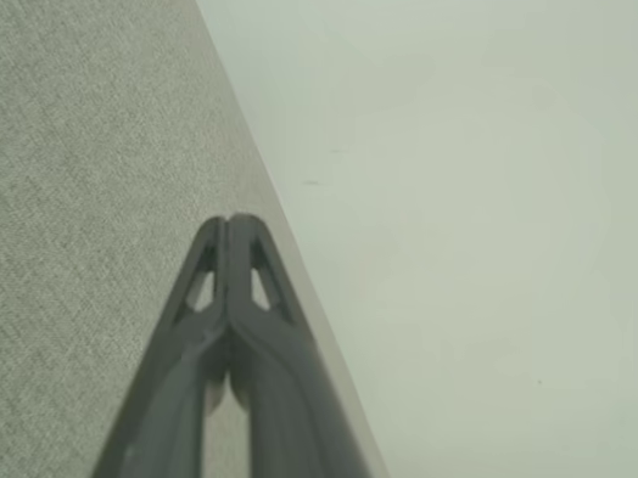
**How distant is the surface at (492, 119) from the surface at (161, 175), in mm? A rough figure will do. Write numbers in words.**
three hundred forty-nine millimetres

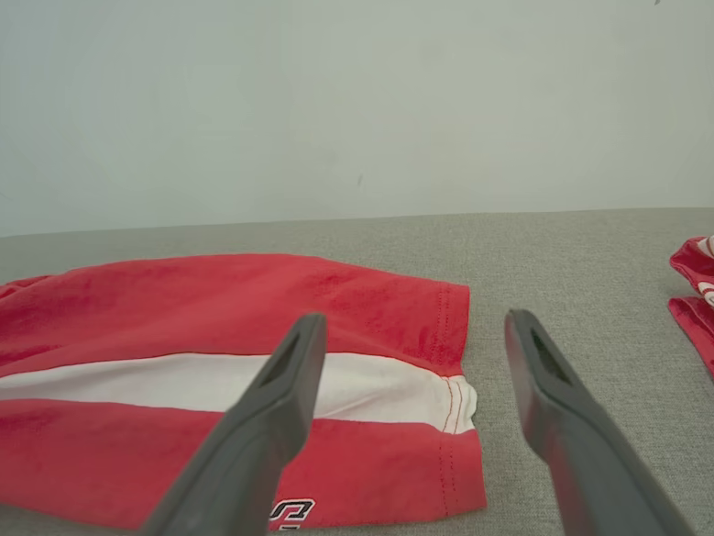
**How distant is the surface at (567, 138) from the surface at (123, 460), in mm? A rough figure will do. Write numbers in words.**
five hundred ninety-eight millimetres

